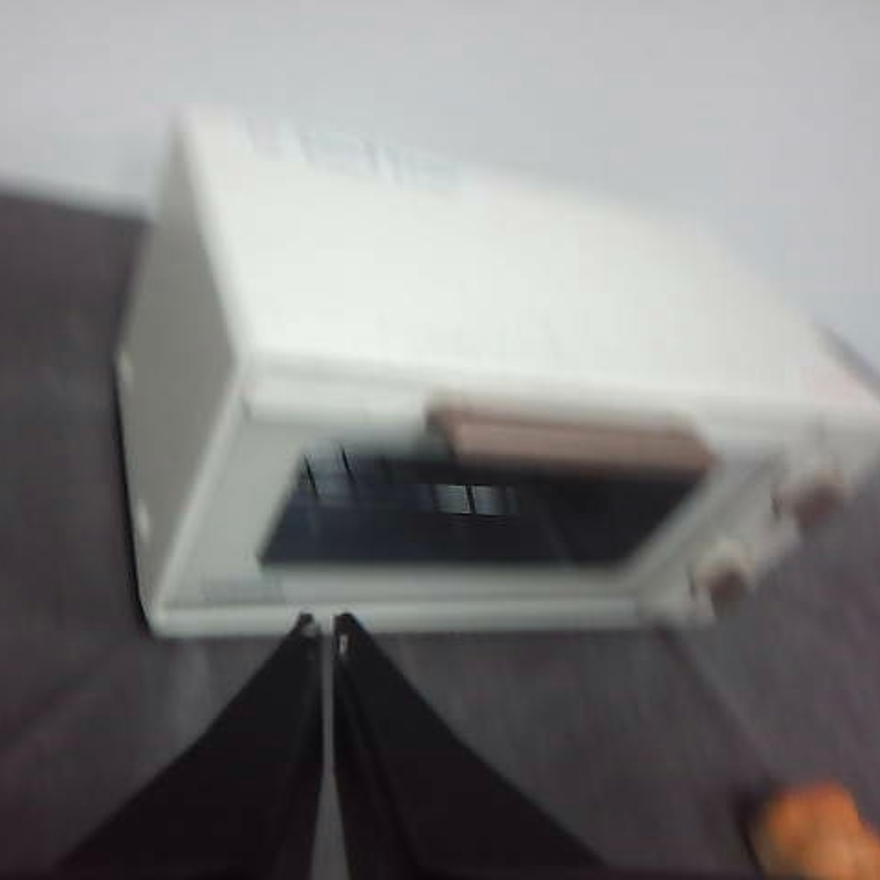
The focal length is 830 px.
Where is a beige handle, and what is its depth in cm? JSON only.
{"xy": [488, 435], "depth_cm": 31.7}
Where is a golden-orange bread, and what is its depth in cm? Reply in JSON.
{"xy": [811, 833], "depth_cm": 42.7}
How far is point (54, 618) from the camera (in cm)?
41.4
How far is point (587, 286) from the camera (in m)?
0.417
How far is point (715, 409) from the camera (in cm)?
37.8
